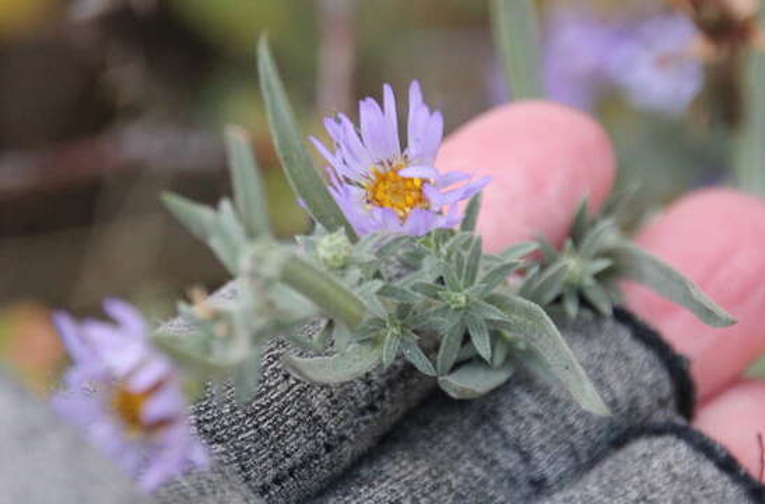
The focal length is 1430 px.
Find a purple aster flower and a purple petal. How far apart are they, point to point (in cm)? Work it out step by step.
Purple aster flower: at (126, 396), depth ≈ 12.1 cm
Purple petal: at (390, 122), depth ≈ 14.0 cm
Offset across the image ≈ 3.4 cm
Depth offset = 14.0 − 12.1 = 1.9 cm
Total distance = √(offset across the image² + depth offset²) = √(3.4² + 1.9²) = 3.9 cm
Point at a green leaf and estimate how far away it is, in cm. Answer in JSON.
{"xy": [295, 149], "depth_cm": 13.8}
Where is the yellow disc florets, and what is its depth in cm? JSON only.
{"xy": [395, 191], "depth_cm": 14.3}
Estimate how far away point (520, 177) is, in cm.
18.5
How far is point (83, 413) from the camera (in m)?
0.122
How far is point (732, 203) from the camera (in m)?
0.194
